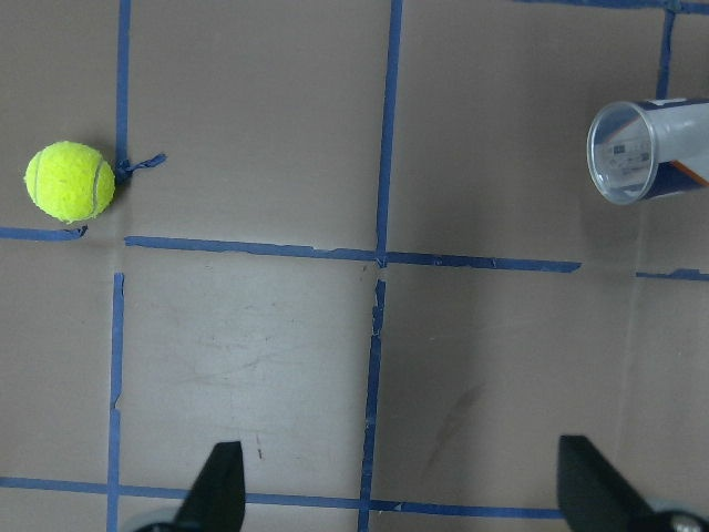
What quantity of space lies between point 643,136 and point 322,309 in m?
0.309

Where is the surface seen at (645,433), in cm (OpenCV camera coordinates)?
(27.4, 16.2, 49.0)

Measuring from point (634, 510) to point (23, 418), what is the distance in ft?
1.774

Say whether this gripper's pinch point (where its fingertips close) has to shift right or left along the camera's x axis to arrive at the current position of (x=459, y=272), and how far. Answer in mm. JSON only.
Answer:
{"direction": "right", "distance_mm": 81}

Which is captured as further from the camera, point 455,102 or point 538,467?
point 538,467

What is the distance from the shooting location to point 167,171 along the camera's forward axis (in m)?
0.466

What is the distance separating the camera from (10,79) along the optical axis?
1.499 ft

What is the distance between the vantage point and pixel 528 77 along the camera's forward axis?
1.511 feet

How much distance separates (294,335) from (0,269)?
278 millimetres

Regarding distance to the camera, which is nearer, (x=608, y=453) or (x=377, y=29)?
(x=377, y=29)

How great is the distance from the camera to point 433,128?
46.4cm

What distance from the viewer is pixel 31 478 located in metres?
0.490

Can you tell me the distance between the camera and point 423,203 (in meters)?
0.470

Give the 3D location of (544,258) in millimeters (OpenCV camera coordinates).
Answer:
(172, -6, 475)

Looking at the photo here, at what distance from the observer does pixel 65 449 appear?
48.8 cm

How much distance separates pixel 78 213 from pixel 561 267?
1.396 ft

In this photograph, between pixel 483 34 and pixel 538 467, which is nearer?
pixel 483 34

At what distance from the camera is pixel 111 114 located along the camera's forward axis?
46.0 centimetres

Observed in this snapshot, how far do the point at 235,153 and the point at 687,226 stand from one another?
0.421 m

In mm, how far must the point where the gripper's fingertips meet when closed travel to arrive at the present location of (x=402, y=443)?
349

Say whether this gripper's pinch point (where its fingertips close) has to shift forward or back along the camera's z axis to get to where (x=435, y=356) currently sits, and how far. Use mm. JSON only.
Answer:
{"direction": "forward", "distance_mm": 322}

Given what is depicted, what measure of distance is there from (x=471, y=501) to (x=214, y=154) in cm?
40.8

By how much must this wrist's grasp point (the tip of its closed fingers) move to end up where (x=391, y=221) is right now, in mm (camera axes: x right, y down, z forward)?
(18, -99, 310)

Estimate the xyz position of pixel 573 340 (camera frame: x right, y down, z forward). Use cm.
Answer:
(20.1, 7.1, 48.2)

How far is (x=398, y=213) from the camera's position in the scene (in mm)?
470
